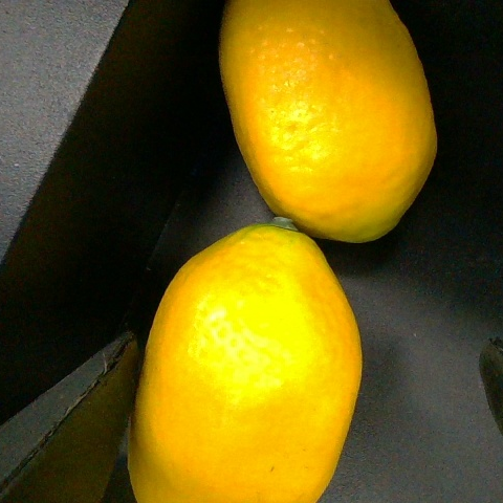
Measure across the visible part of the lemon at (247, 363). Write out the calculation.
Physical span: about 5.0 cm
Endpoints: (144, 363), (361, 363)
Apparent span = 361 - 144 = 217 px
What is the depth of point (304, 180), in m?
0.102
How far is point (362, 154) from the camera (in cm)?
9.9
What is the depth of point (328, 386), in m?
0.089
